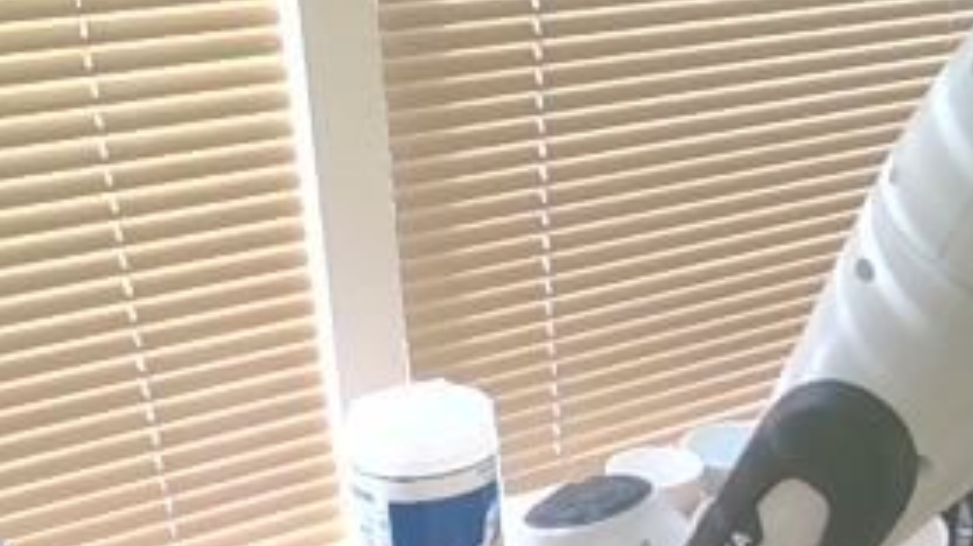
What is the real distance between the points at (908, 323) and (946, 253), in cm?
3.2
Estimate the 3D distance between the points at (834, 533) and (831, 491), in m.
0.016
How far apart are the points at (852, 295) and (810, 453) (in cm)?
6.2
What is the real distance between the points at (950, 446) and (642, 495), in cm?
21.8
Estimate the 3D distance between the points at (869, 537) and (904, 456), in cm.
3.2
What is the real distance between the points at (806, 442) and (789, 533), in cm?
3.6
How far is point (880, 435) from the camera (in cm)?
49.7
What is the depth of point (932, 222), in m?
0.475
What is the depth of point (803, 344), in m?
0.531
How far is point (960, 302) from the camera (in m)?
0.483
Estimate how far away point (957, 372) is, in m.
0.492
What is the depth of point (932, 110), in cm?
47.8
